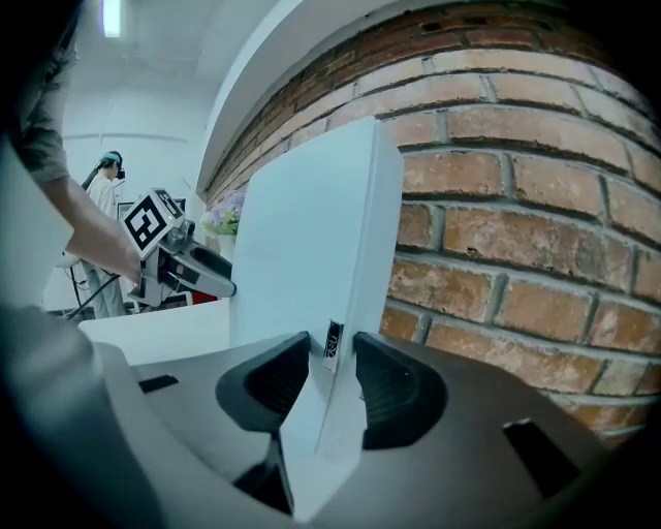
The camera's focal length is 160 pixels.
What's the camera's distance to the spot at x=298, y=293? A rough figure will do.

12 centimeters

distance camera the spot at x=322, y=156
A rough figure will do.

12 centimeters

Depth to the spot at x=356, y=152, please. A rough figure will do.

10 centimeters

Which has the larger depth value, the spot at x=419, y=182 or the spot at x=353, y=288?

The spot at x=419, y=182

How far back from the lens is the spot at x=317, y=180? A rough figure will do.

12 centimeters

Tell me how far into the scene the spot at x=341, y=257 sits, measured from the camera. A rough figure will do.

10 centimeters

Kindly provide the distance between the spot at x=322, y=156 and the spot at x=356, y=152. A rough figure will do.

3 centimeters

